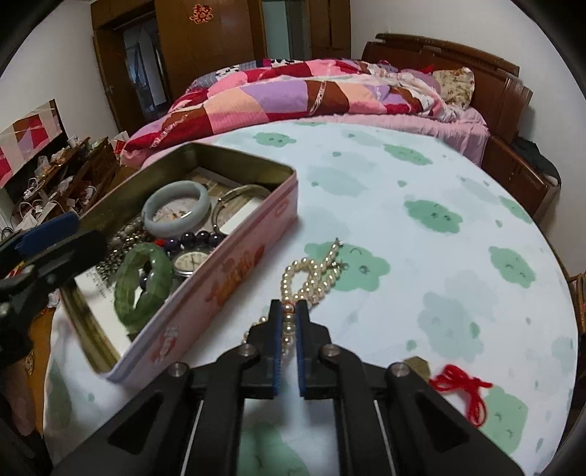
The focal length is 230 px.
What is the depth value of the spot at [95, 238]?
8.1 centimeters
Can you measure the spot at [472, 253] to the spot at [362, 299]?
12.5 centimeters
Measure the straight-line distance from the spot at [95, 238] to the spot at [278, 124].
33.3 centimeters
Can you tell how far the spot at [362, 299] is from the camera?
14.5 centimeters
